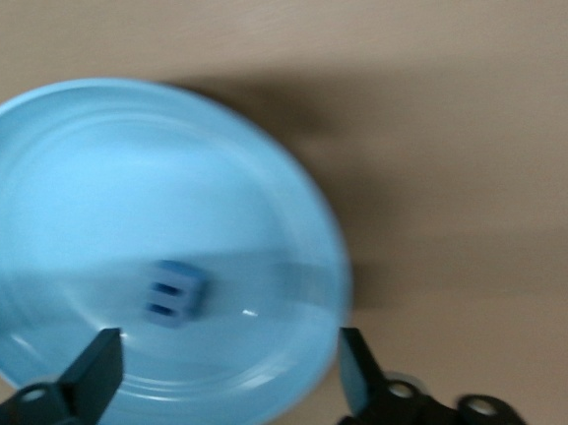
Aiming the tool tip at the blue plate at (56,179) without moving forward requires 3.4 inches left and 2.6 inches up.
In the gripper's forward direction, the gap from the tips to the blue plate at (56,179) measures 1.0 inches.
